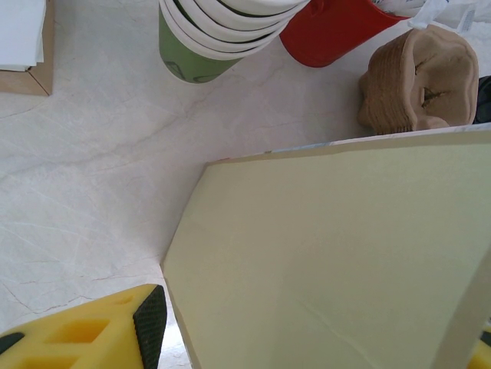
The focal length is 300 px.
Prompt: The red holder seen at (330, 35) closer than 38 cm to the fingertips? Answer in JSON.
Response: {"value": true}

